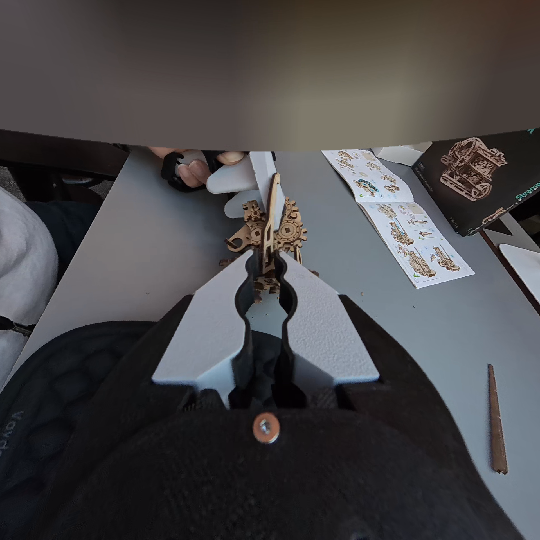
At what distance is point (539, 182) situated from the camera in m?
0.301

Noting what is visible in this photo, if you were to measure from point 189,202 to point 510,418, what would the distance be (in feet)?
1.273

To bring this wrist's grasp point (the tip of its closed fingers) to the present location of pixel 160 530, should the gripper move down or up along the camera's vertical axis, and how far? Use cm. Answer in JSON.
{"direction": "down", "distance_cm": 5.6}

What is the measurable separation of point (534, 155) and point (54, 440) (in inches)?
21.83

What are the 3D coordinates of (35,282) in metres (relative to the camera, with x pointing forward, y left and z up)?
(0.218, 0.226, -0.012)

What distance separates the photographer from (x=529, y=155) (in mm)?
310

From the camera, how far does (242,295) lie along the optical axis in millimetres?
99

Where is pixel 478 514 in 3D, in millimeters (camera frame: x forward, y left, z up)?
(41, -38, -45)

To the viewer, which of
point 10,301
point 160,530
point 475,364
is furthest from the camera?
point 475,364

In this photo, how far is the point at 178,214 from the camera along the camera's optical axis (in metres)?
0.233

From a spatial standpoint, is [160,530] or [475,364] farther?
[475,364]

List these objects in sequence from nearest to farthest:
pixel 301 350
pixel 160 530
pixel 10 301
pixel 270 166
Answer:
pixel 160 530 < pixel 301 350 < pixel 270 166 < pixel 10 301

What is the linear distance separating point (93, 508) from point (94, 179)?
1416mm

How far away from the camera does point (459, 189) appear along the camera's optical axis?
394 mm

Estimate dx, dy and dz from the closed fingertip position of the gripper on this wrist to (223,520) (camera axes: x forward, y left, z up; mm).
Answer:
(-115, 6, -56)

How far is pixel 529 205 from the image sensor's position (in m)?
1.724

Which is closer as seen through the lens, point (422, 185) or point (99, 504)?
point (99, 504)

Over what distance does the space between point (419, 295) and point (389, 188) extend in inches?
8.22

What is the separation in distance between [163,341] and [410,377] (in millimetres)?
76

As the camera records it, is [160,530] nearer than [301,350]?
Yes

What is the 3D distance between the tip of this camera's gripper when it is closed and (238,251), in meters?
0.032

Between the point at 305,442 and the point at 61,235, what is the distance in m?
0.419

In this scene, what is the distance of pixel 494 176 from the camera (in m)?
0.346

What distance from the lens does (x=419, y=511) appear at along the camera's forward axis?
0.129 feet

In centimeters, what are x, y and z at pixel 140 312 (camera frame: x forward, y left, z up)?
(17.1, 9.8, -3.2)

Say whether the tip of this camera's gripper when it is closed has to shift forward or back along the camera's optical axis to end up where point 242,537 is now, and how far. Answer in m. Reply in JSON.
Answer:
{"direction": "back", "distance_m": 0.116}

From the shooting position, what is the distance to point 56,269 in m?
0.258
